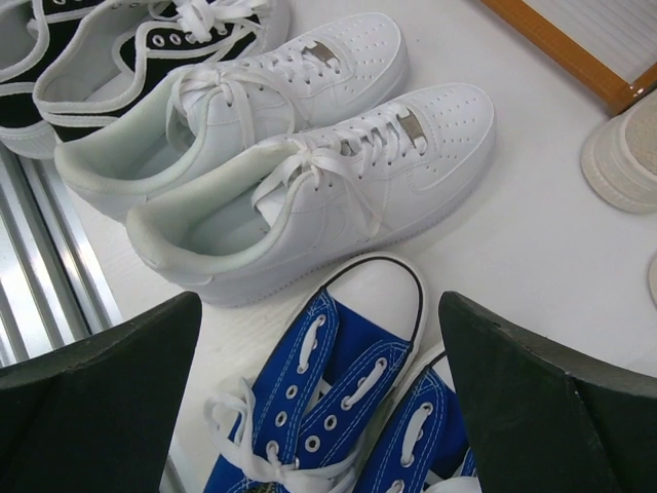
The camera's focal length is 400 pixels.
How far forward is the black-and-white shoe at (126, 45), measured from the fingertips along where the gripper points? (in m) I'd say 0.260 m.
left or right of the gripper, the blue shoe at (421, 451)? Right!
What side-to-side motion aligns the claw with the black-and-white shoe at (126, 45)? (in m) That's 0.162 m left.
